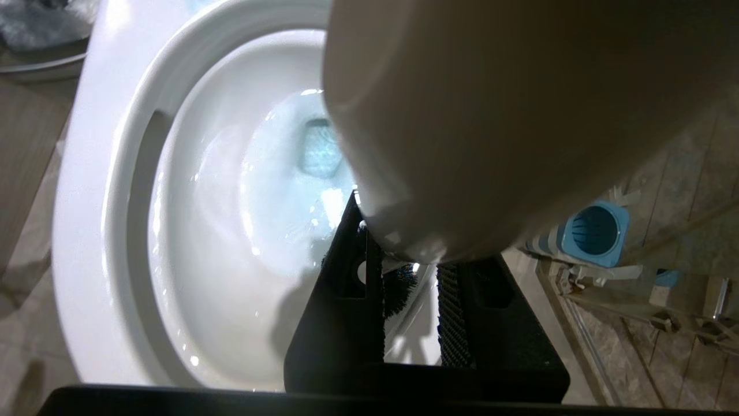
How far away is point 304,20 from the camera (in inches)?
14.13

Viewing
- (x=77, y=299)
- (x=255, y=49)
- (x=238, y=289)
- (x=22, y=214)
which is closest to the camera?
(x=77, y=299)

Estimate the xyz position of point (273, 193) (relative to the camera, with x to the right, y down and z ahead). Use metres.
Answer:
(-0.126, -0.018, 0.469)

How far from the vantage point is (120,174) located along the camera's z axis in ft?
0.990

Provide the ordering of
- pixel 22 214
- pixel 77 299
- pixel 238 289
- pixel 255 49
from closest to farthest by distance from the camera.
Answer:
pixel 77 299 < pixel 255 49 < pixel 238 289 < pixel 22 214

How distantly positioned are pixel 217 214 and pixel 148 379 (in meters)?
0.182

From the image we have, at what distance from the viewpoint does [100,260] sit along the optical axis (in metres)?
0.291

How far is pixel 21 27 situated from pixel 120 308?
1.236 ft

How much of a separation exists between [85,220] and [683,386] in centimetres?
105.5

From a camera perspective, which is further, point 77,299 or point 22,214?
point 22,214

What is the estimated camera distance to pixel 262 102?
0.431m

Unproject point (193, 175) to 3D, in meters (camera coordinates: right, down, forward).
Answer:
(-0.193, -0.034, 0.398)

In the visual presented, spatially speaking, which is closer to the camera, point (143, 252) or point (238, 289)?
point (143, 252)

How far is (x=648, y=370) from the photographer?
755 millimetres

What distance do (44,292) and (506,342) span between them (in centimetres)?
86.8

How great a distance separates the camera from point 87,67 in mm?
295

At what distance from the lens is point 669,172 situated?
0.786 metres

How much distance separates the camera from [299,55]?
15.70 inches

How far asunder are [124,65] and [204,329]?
250mm

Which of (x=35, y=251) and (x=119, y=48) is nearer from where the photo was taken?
(x=119, y=48)

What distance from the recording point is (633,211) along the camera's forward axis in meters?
0.767

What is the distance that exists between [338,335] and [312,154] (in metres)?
0.450

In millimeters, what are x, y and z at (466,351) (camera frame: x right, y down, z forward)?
(20, 31, 79)
